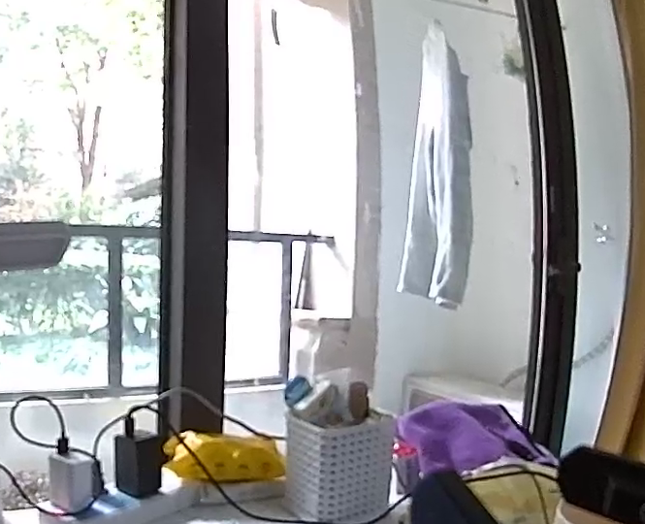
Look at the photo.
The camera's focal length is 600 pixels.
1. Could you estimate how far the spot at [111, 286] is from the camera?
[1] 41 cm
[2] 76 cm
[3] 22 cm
2
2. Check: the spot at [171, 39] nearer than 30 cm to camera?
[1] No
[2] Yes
1
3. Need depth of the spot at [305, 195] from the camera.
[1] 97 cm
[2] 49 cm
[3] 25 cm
1
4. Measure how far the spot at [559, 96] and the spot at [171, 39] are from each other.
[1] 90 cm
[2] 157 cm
1
